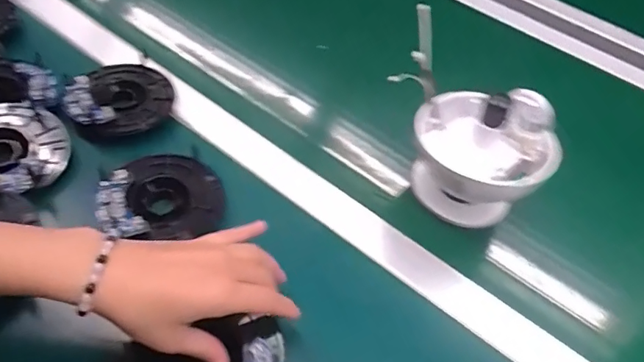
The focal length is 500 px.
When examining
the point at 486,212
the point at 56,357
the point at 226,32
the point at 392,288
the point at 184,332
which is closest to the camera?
the point at 184,332

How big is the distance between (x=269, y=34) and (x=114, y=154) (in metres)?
0.77

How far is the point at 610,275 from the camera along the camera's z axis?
857mm

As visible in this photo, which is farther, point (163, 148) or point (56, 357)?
point (163, 148)

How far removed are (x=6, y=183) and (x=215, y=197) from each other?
166 millimetres

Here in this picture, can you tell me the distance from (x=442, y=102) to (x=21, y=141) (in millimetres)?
377

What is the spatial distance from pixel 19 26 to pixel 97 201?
11.24 inches

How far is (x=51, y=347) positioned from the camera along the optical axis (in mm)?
367

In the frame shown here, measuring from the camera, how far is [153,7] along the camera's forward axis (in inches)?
36.83

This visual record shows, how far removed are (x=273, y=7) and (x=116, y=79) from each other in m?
0.64

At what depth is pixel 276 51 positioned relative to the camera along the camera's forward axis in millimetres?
1197

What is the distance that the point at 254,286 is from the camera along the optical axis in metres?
0.33

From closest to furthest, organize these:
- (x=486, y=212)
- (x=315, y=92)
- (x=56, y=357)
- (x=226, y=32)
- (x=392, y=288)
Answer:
(x=56, y=357) → (x=392, y=288) → (x=486, y=212) → (x=226, y=32) → (x=315, y=92)

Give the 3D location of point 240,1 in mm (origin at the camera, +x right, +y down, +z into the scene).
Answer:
(-166, -366, 1025)

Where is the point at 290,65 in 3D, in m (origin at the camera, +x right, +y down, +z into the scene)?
(-0.078, -0.287, 1.252)

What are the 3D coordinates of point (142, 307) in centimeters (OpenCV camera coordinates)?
(-10.3, 7.3, 29.0)

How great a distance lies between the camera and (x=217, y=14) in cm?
102.5

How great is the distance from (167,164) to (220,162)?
0.174ft

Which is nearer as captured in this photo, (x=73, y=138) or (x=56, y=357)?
(x=56, y=357)

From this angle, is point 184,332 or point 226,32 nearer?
point 184,332

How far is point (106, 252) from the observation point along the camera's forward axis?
0.29 metres

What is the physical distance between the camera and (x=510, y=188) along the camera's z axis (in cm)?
40.9

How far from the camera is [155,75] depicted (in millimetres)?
513
